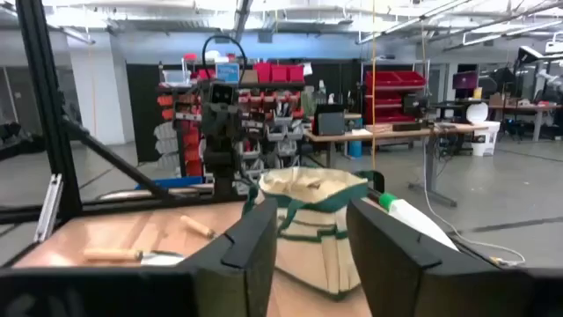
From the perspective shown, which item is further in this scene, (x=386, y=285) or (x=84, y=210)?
(x=84, y=210)

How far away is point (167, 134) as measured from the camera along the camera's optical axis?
278.3 cm

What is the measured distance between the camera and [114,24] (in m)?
4.63

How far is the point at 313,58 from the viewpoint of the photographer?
16.123ft

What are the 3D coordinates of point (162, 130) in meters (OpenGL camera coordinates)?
(-1.170, 0.293, -2.771)

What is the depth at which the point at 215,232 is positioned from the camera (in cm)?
57.3

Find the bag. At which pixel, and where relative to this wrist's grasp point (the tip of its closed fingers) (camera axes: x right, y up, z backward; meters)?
[313, 216], offset (0.026, -0.047, -0.231)

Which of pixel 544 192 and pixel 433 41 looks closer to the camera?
pixel 544 192

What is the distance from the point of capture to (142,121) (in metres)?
4.39

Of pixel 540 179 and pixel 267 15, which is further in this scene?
pixel 267 15

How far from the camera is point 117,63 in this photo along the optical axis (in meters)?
4.76

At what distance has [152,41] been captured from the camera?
4.75 m

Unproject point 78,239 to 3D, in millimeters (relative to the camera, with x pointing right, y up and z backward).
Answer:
(-401, -153, -556)

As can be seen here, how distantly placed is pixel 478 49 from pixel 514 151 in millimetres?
1895

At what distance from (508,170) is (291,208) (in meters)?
4.54

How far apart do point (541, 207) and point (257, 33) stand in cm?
440.8

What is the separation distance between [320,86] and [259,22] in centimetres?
144.7

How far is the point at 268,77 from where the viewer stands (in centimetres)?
232.3
